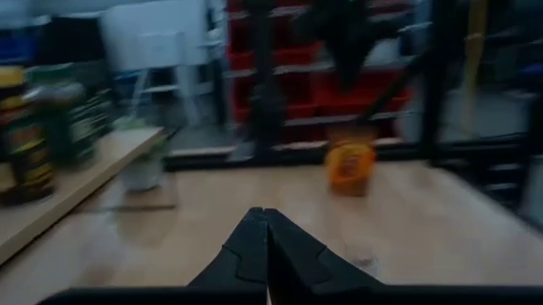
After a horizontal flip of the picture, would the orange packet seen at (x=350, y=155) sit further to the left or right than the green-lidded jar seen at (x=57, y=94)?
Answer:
Left.
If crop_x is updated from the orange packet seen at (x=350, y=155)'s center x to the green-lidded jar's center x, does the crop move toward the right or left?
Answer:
Left.
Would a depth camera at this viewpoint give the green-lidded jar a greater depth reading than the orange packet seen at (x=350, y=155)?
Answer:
No.
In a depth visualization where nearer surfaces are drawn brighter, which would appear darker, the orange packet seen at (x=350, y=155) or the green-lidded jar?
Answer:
The orange packet.
